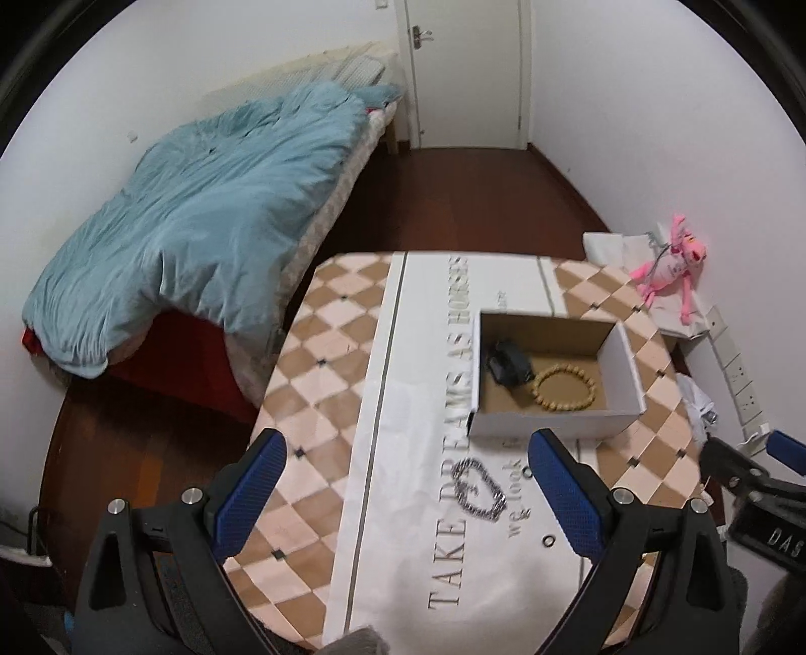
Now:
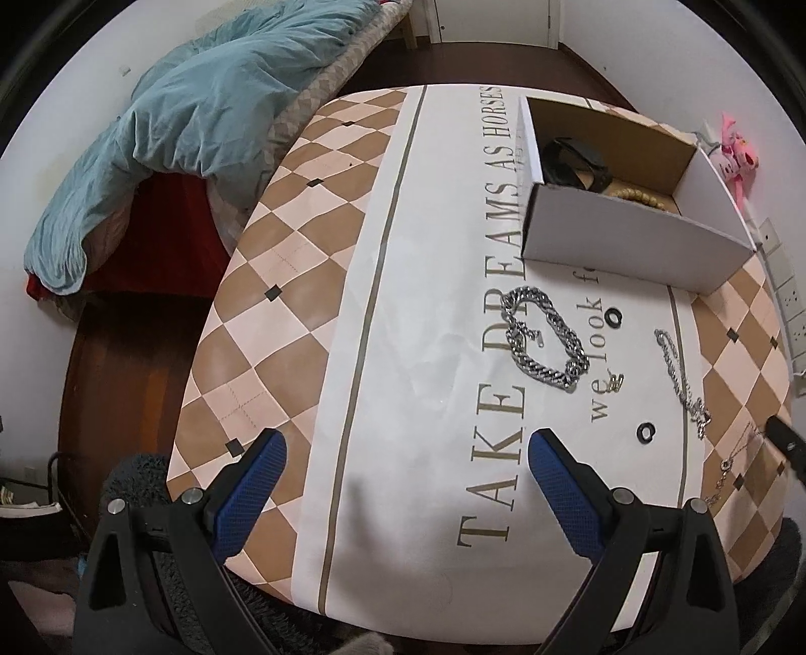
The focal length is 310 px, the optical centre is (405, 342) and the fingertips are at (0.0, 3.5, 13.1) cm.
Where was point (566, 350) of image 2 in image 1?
[493, 497]
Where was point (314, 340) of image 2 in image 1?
[333, 491]
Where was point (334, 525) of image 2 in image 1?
[352, 600]
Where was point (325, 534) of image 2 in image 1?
[345, 605]
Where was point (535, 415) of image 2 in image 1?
[472, 535]
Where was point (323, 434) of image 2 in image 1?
[343, 548]
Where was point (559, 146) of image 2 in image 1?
[500, 351]
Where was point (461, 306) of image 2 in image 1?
[427, 472]
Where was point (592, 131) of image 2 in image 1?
[528, 330]
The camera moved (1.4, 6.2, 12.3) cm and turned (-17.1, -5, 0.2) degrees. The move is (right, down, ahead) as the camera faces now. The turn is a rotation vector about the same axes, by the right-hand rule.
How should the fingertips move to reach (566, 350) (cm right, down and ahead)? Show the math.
Same point in image 1: (493, 497)
Lens distortion: significant, but it mostly cancels in the depth
Without the rotation = (493, 497) rotated by (17.1, 5, -0.2) degrees = (514, 396)
Disparity in x = 514 - 566 = -52 px
Pixels from centre = 514 - 405 = 109 px
Depth = (focal length · move right - pixels from centre · move ahead) / disparity = (310 · 1.4 - 109 · 12.3) / (-52) = (434 - 1340.7) / (-52) = -906.7 / (-52) = 17.4 cm
Right of the camera ≈ 10.0 cm
Down from the camera ≈ 0.5 cm
Offset = (right, down, depth) - fingertips = (10.0, 0.5, 17.4) - (0.0, 3.5, 13.1) = (10.0, -3.0, 4.3) cm
Between the fingers? no
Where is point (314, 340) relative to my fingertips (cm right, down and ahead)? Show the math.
Same point in image 1: (333, 491)
Lens distortion: too large to triangulate
Estimated depth ≈ 19.9 cm
Right of the camera ≈ -6.0 cm
Down from the camera ≈ -0.1 cm
Offset = (right, down, depth) - fingertips = (-6.0, -0.1, 19.9) - (0.0, 3.5, 13.1) = (-6.0, -3.6, 6.8) cm
Between the fingers? no
